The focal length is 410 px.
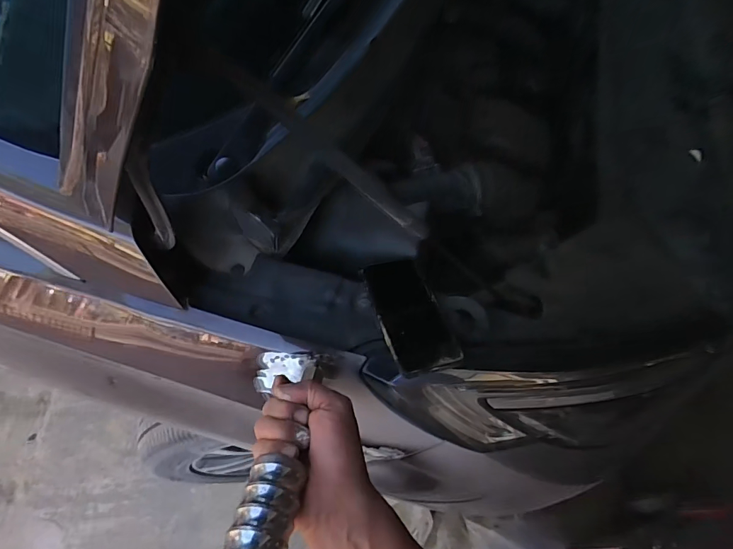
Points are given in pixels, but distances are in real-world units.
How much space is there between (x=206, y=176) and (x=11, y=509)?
5.321ft

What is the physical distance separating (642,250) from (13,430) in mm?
2050

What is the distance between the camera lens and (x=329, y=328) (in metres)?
0.490

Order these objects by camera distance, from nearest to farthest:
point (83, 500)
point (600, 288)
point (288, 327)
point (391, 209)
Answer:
point (391, 209), point (288, 327), point (600, 288), point (83, 500)

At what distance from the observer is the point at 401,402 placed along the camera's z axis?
1.569 feet

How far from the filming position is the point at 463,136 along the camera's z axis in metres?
0.879

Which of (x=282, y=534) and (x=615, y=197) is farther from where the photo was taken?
(x=615, y=197)

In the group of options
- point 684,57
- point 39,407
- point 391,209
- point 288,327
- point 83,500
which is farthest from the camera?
point 39,407

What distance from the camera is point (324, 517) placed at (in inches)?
13.09

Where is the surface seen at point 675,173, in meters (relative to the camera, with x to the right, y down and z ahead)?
(0.573, -0.187, 0.760)

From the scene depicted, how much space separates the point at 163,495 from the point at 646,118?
1.641 metres

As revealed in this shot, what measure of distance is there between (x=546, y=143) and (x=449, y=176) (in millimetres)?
507

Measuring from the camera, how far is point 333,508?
333 millimetres

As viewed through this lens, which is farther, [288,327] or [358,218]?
[358,218]

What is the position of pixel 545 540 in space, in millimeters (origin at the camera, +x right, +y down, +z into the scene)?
(462, 686, 1057)

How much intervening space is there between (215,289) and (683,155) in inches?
34.16

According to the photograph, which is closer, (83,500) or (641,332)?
(641,332)

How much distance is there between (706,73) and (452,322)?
0.889m

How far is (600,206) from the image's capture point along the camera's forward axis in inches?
28.06

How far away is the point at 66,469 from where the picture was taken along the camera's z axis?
4.720 feet

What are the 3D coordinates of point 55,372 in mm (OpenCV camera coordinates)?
(-1213, 383, 1598)

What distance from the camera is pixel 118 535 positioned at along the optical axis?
1286 mm

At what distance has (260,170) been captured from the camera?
541 millimetres
